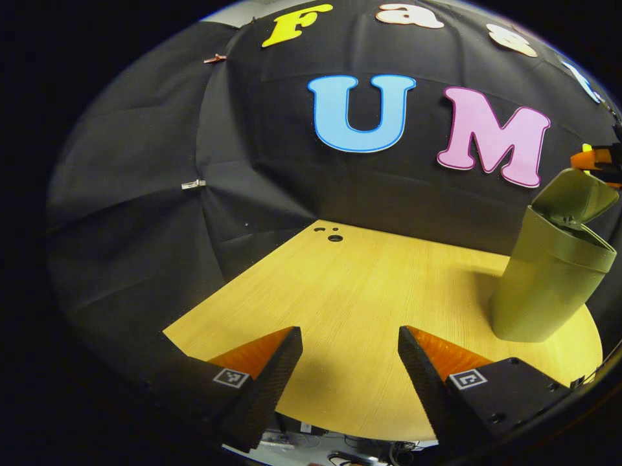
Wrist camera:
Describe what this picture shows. A wide-angle view from a gripper with orange and black fingers shows a small olive-green bin with its lid open on a wooden table, in front of black cloth decorated with colourful letters.
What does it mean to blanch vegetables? Boil them briefly, then cool in ice water
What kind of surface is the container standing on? A light wooden tabletop
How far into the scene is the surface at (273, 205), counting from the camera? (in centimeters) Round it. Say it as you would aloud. Eighty-five centimetres.
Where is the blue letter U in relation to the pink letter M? The blue U is to the left of the pink M on the black backdrop.
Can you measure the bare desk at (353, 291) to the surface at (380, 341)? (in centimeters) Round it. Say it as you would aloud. Seventeen centimetres.
